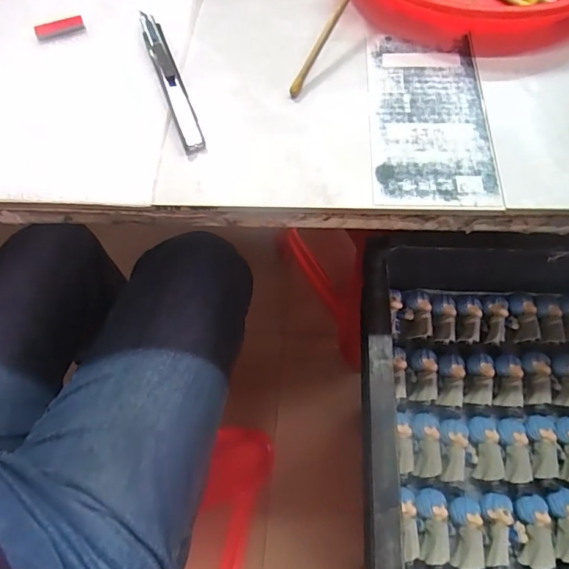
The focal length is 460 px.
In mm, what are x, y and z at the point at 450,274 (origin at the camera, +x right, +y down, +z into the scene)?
(178, -13, 485)

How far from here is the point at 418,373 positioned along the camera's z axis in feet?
1.60

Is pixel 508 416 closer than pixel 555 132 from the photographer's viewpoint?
No

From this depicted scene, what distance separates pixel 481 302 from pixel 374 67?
0.30 m

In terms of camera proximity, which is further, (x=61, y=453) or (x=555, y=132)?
(x=61, y=453)

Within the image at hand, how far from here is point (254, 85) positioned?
1.053 ft

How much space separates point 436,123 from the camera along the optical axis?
0.30 m

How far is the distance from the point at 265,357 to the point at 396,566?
0.70 meters

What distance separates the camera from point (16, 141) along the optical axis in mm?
317

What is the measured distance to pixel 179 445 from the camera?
419 mm

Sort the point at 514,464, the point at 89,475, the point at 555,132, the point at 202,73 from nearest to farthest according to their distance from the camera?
the point at 555,132 < the point at 202,73 < the point at 89,475 < the point at 514,464

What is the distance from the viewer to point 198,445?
43.6cm

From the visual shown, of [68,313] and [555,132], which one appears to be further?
[68,313]

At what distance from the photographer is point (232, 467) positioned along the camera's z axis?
2.540 feet

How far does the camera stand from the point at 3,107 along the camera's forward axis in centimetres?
33.0

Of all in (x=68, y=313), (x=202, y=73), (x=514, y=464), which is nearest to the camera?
(x=202, y=73)

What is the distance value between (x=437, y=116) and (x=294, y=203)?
0.12m

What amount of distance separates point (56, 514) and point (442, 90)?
0.43 metres

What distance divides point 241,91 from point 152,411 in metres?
0.28

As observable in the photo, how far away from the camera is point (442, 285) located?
1.666 feet

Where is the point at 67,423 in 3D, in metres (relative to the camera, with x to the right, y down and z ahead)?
(-0.189, 0.118, 0.429)

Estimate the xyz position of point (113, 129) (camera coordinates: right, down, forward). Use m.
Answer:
(-0.119, -0.110, 0.311)

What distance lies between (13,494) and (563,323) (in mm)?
531
